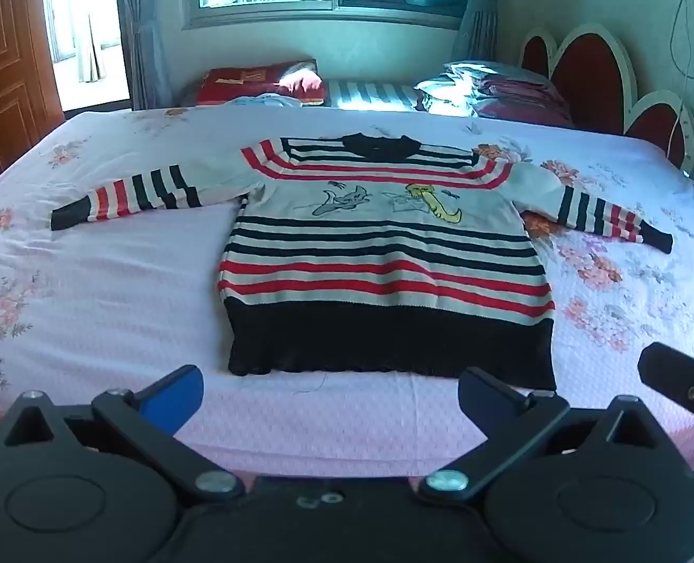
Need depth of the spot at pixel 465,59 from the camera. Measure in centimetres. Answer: 187.4 centimetres
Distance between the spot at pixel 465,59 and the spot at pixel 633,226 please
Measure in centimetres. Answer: 177.6 centimetres
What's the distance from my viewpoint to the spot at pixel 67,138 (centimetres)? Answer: 64.9 centimetres
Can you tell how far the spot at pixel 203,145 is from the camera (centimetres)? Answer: 67.2 centimetres
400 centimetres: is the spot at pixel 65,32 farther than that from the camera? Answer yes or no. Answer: no
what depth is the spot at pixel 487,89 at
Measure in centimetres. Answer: 128.8 centimetres
